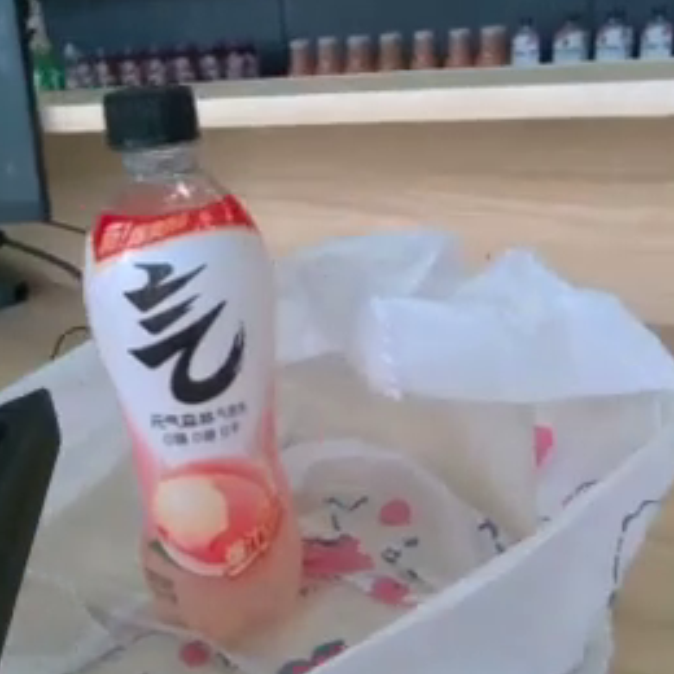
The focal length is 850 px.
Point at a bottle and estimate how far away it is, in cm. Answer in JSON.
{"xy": [182, 283], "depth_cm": 26.0}
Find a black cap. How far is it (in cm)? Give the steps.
Location: (146, 110)
Opposite edges: (107, 121), (195, 112)
Apparent size = √((195 − 107)² + (121 − 112)²) = 88 px
Physical size ≈ 2.7 cm
Depth = focal length × physical size / apparent size = 850 × 2.7 / 88 = 26.1 cm
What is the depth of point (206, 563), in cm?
32.0
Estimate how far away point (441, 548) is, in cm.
36.8
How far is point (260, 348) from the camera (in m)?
0.291
